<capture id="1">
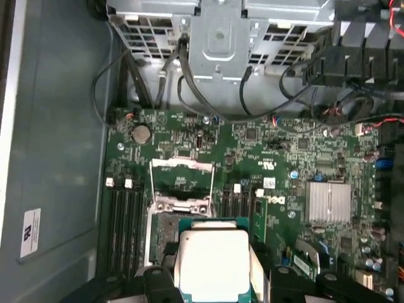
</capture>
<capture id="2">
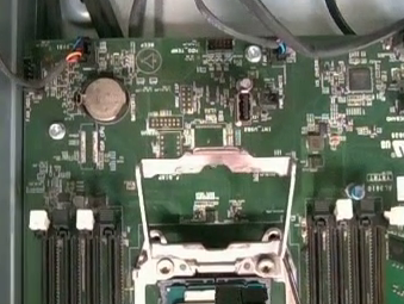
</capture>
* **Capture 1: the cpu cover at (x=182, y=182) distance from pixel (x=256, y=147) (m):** 0.09
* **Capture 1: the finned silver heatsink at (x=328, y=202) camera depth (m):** 0.26
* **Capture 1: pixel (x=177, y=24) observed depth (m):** 0.22
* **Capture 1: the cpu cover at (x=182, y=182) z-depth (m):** 0.28
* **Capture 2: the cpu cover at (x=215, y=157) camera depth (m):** 0.22
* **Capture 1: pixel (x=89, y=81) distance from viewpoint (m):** 0.24
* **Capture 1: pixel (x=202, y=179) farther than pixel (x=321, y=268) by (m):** 0.08
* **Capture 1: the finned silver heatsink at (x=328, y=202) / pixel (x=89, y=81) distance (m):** 0.27
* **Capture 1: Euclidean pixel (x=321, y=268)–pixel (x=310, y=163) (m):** 0.11
